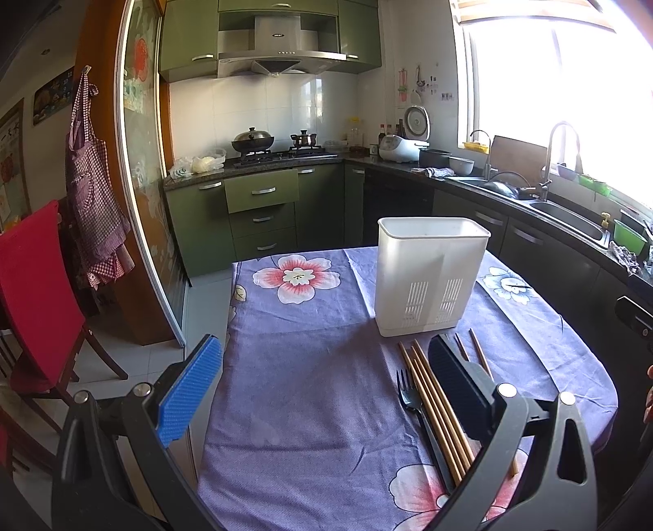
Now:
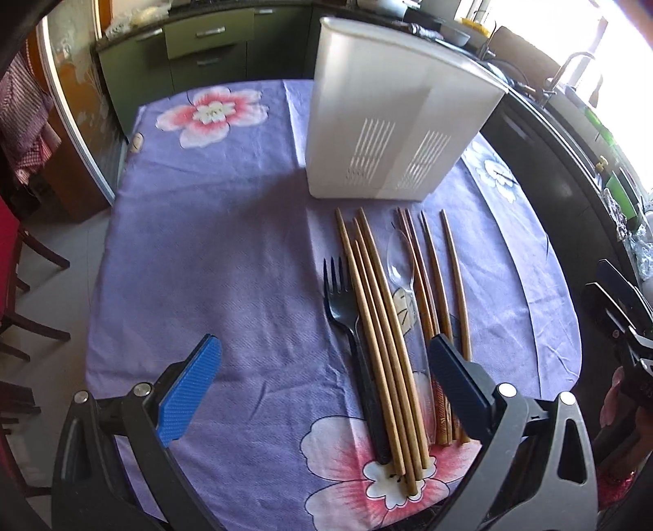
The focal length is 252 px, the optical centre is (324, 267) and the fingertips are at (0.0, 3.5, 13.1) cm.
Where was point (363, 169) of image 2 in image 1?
[413, 313]
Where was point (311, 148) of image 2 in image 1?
[379, 307]
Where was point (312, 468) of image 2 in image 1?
[397, 503]
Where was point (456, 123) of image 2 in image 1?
[463, 270]
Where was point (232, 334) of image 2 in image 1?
[340, 419]
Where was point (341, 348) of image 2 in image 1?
[413, 422]
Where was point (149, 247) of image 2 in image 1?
[269, 368]
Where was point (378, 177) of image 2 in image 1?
[423, 317]
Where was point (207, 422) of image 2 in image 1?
[318, 477]
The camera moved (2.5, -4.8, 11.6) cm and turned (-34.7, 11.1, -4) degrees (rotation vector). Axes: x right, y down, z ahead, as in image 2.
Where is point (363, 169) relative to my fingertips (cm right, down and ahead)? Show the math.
In image 1: (413, 313)
Lens distortion: too large to triangulate
Depth by eye ≈ 20.2 cm
Right of the camera ≈ 3.3 cm
Down from the camera ≈ -8.4 cm
From the fingertips = (right, down, depth) - fingertips = (3.3, -8.4, 20.2) - (0.0, 3.5, 13.1) = (3.3, -11.9, 7.1) cm
Between the fingers? no
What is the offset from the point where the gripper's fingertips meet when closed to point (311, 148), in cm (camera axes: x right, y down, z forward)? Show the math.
In image 1: (379, 307)
Lens distortion: too large to triangulate
Depth by eye ≈ 19.3 cm
Right of the camera ≈ -1.1 cm
Down from the camera ≈ -9.9 cm
From the fingertips = (right, down, depth) - fingertips = (-1.1, -9.9, 19.3) - (0.0, 3.5, 13.1) = (-1.1, -13.4, 6.2) cm
Between the fingers? no
